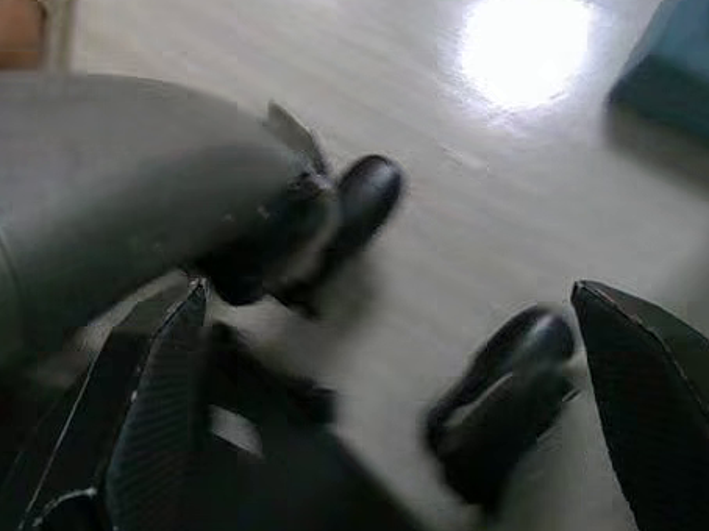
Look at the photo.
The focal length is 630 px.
Comparing how far point 141,508 and point 355,3 are from the camera, the nearer is point 141,508.
Point 339,92 appears at a camera distance of 651 mm.
Going straight from point 578,142 to point 622,177 covers 52 mm.
